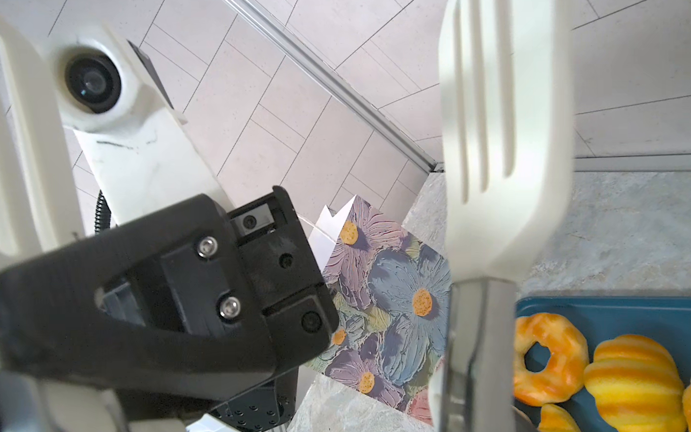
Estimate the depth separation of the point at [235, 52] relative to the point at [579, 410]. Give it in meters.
Approx. 0.373 metres
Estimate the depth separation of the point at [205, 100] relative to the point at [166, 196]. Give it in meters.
Approx. 0.572 metres
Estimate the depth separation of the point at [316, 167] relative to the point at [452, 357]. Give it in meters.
Approx. 0.743 metres
